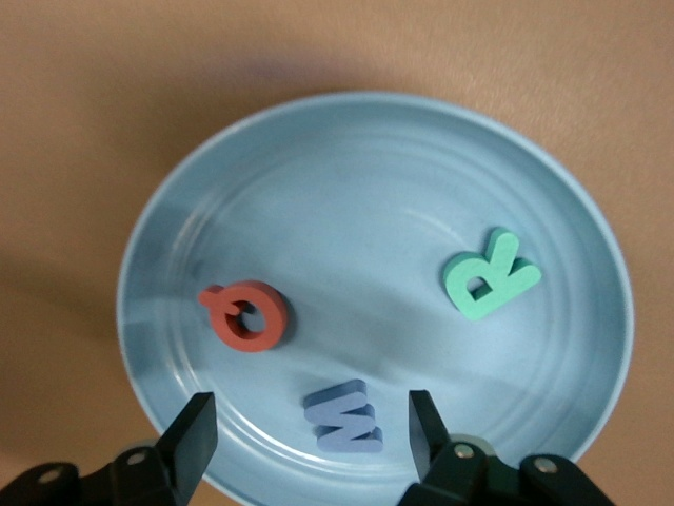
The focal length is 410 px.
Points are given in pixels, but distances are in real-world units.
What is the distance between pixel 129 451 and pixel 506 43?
0.173 metres

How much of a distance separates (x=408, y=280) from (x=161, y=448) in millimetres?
105

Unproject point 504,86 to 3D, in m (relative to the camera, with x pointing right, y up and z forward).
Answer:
(0.059, 0.060, 0.144)

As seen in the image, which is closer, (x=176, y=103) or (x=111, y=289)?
(x=176, y=103)

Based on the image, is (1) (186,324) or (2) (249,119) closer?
(2) (249,119)

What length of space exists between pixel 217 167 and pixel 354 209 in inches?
2.09

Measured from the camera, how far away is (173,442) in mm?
118

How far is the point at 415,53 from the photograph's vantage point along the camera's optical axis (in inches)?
5.62

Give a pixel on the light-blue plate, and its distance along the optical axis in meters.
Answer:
[368,200], 0.158 meters

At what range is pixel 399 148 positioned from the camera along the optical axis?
0.483 ft

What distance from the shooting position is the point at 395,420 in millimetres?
192

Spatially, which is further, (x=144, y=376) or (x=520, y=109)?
(x=144, y=376)

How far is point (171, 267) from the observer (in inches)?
6.58

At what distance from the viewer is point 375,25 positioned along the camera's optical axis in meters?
0.141

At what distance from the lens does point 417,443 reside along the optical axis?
5.27 inches

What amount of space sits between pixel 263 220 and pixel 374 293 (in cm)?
5.5

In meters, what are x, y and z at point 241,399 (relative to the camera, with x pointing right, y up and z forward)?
(-0.047, -0.069, 0.195)

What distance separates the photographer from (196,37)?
0.480ft
